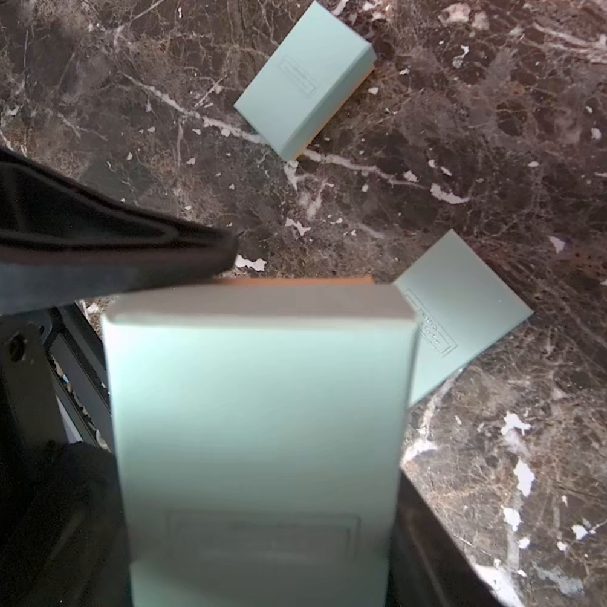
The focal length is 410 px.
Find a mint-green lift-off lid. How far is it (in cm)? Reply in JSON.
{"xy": [469, 308], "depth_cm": 20.1}
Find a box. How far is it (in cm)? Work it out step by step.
Position in the image: (320, 64)
Edge pixels: (271, 57), (337, 110)
Size in the image = √((337 - 271)² + (110 - 57)²) = 85 px
True size ≈ 5.5 cm
Distance = focal length × true size / size in the image = 410 × 5.5 / 85 = 26.5 cm
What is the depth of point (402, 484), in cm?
8.7
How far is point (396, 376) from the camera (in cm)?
6.8
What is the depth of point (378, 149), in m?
0.258
